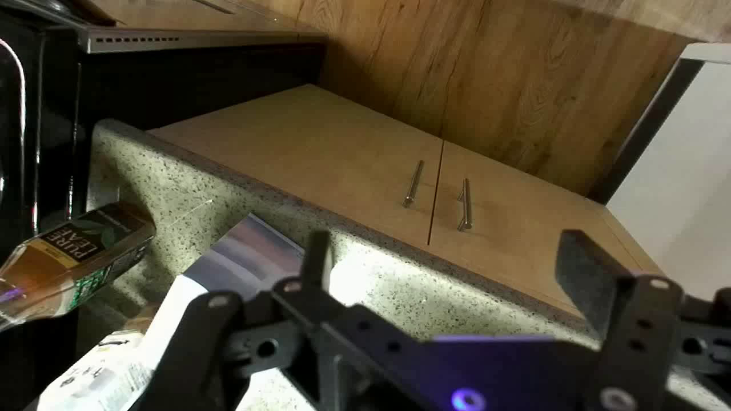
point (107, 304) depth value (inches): 22.0
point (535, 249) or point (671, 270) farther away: point (671, 270)
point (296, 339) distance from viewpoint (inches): 4.5
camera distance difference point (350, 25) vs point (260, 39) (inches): 16.9
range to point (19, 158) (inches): 16.3
